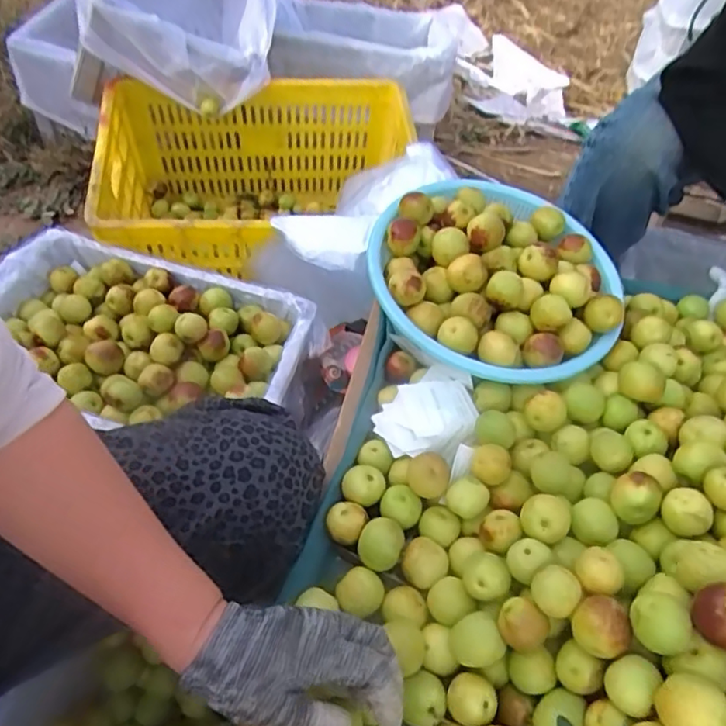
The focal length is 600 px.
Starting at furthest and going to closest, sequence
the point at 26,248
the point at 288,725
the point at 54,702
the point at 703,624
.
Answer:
the point at 26,248 > the point at 54,702 > the point at 703,624 > the point at 288,725

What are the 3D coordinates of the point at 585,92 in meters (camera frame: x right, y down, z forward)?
(0.773, -0.937, 2.084)

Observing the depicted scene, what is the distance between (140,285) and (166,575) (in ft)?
1.884

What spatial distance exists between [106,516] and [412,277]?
34.4 centimetres

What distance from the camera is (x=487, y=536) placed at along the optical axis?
0.493 m

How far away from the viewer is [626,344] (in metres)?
0.619

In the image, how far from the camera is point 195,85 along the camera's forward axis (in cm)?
103.6

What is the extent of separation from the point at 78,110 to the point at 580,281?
1.084 meters

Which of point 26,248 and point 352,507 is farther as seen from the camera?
point 26,248

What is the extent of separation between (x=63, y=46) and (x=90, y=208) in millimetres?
489

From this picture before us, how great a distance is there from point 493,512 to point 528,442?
0.265 feet

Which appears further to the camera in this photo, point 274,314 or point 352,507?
point 274,314

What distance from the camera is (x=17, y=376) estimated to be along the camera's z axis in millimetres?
351

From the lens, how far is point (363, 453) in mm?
562

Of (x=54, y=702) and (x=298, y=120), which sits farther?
(x=298, y=120)

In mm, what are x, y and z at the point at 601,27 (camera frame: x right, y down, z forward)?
(850, -1195, 2143)

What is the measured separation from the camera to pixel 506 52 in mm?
2160

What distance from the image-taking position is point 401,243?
0.629 metres

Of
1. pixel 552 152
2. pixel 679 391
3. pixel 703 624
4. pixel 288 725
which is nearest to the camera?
pixel 288 725

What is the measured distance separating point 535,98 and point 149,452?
1.811 m

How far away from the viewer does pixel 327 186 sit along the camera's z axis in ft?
4.186

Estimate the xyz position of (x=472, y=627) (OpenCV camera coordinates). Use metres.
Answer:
(0.083, 0.200, 0.453)

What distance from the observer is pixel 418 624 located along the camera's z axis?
1.538 ft
